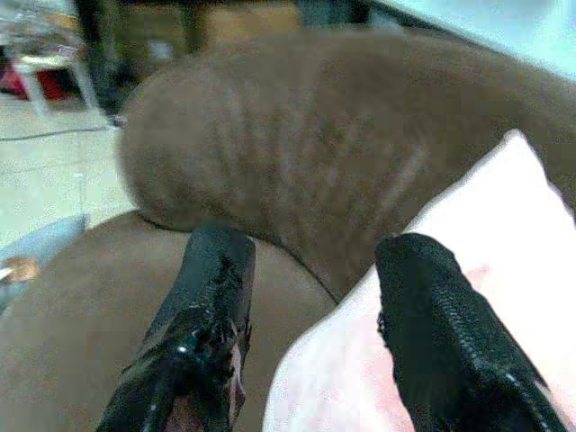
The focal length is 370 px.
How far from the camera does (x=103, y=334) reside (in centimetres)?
48.0

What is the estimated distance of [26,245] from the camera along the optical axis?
654 mm

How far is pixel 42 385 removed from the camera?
0.44 m

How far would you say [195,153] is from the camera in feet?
1.95

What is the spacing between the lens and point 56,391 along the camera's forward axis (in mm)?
429

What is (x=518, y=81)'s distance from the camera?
397mm

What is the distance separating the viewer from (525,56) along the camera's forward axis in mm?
465

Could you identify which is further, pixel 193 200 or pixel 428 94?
pixel 193 200

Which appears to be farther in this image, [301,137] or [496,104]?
[301,137]

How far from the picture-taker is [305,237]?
1.901 ft

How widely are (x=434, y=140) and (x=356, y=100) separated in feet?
0.41

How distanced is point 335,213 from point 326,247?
0.06 metres

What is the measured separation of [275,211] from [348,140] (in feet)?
0.60

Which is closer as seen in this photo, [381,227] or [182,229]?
[381,227]

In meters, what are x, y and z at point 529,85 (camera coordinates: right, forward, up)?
(0.260, 0.390, 0.137)

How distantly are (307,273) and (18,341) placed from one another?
1.372 feet

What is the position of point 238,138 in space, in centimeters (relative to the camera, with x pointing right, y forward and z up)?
(-7.9, 58.1, 12.0)

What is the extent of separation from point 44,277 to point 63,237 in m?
0.14

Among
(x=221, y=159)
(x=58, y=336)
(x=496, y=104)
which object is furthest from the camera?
(x=221, y=159)

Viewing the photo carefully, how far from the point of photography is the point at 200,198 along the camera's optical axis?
0.64 meters

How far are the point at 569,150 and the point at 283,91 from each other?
365 millimetres

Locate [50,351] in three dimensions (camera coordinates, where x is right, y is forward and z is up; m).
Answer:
(-0.303, 0.466, -0.177)

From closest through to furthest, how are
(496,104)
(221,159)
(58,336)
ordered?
(496,104) < (58,336) < (221,159)
